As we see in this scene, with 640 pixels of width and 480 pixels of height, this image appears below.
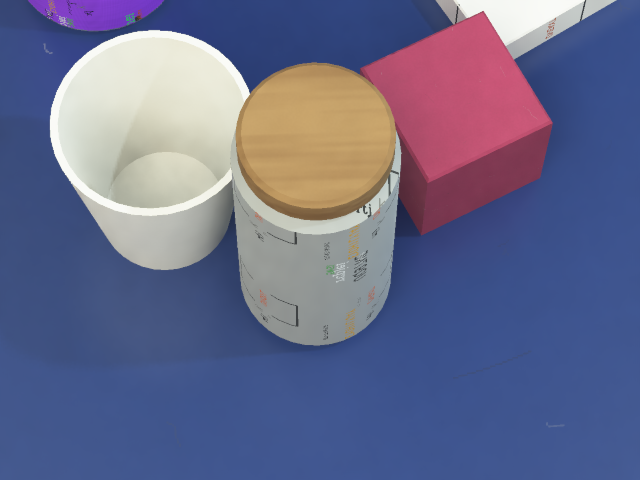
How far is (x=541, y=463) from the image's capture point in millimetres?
901

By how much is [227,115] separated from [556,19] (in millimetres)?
158

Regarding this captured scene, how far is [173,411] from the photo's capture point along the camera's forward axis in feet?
2.982

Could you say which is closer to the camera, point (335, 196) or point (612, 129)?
point (335, 196)

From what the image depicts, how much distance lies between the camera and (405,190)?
92.7cm

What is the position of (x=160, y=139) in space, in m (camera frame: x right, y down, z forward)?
(-0.067, -0.042, 0.939)

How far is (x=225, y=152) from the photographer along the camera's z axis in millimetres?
917

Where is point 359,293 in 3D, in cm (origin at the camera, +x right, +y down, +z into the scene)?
(1.5, 2.1, 87.2)

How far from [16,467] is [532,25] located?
285mm

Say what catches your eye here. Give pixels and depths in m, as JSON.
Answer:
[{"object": "cup", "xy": [152, 143], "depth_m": 0.941}]

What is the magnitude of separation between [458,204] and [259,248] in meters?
0.121

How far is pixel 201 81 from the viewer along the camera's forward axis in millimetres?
893

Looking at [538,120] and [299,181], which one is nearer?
[299,181]

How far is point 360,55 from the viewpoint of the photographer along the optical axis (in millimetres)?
970

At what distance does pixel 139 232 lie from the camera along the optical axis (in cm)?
87.3

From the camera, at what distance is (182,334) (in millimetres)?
921

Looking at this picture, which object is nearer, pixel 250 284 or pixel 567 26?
pixel 250 284
